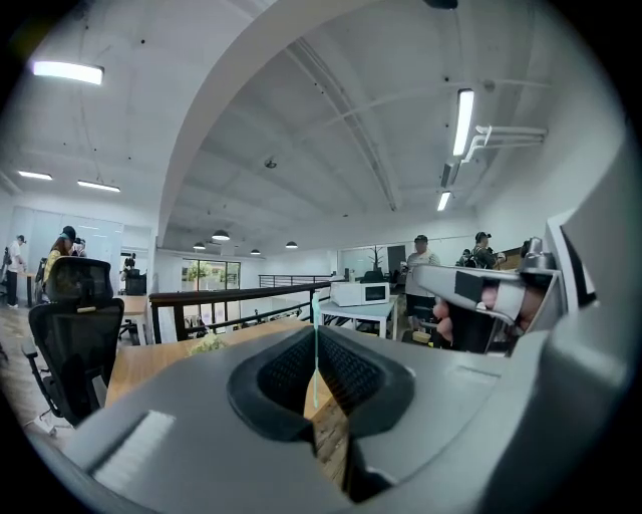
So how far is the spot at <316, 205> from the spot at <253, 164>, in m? 2.81
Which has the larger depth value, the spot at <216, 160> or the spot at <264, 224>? spot at <264, 224>
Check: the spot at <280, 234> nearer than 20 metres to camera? Yes.
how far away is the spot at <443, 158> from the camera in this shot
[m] 2.42
